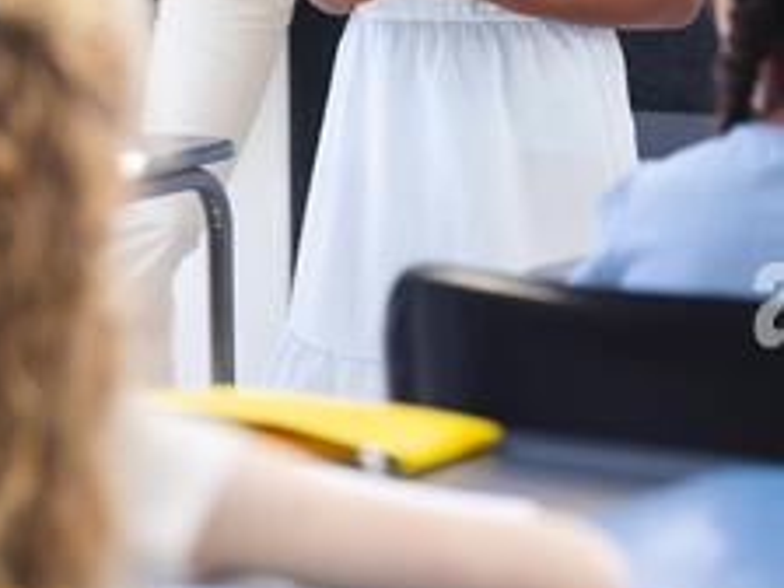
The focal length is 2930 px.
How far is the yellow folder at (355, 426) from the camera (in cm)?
181.2
